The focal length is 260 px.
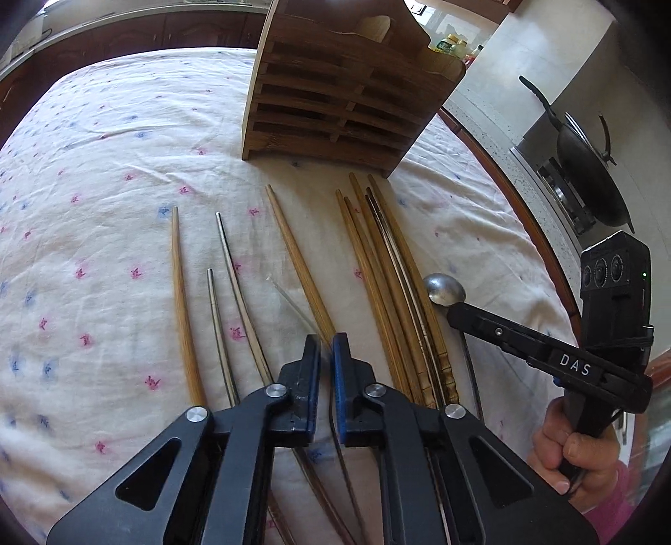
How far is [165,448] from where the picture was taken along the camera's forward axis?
50mm

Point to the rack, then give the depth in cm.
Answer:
(336, 105), 15.6 cm

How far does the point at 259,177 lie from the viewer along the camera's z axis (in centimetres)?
17.5

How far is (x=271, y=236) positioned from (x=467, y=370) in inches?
6.55

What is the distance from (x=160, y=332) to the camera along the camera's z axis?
0.345 feet

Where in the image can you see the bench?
(105, 168)

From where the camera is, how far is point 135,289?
10.8 cm

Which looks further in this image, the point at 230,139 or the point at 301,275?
the point at 230,139

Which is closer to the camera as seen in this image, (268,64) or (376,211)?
(268,64)

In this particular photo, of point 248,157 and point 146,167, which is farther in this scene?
point 248,157

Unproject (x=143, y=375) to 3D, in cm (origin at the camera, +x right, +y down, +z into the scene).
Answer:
(-8.3, 4.6, 9.2)

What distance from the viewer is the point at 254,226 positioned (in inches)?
6.04

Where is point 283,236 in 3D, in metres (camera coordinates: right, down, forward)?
(-0.024, -0.024, 0.157)

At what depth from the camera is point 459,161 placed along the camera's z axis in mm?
352

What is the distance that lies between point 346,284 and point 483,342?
13.0 centimetres

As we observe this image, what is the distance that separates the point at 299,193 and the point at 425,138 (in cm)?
28.2

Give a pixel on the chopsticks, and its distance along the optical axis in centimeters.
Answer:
(390, 273), 17.2 centimeters

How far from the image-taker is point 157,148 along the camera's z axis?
15.5 cm

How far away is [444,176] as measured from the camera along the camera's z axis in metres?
0.283

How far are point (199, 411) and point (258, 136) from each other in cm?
17.7
